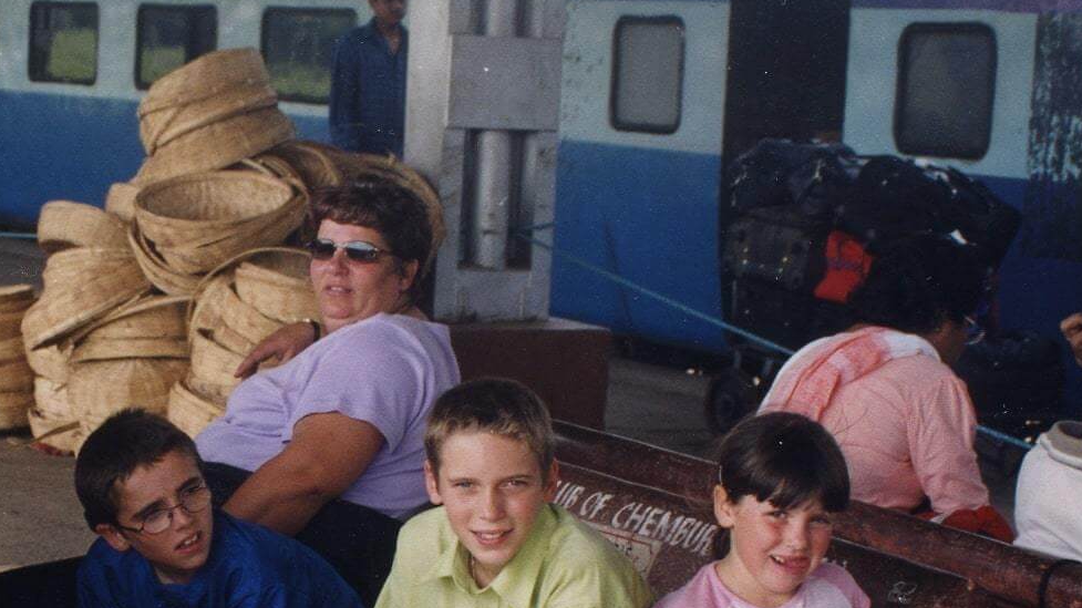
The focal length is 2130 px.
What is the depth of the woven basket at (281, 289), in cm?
719.1
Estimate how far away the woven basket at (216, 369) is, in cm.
741.8
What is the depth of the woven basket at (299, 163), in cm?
779.3
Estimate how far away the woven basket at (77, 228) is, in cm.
839.1
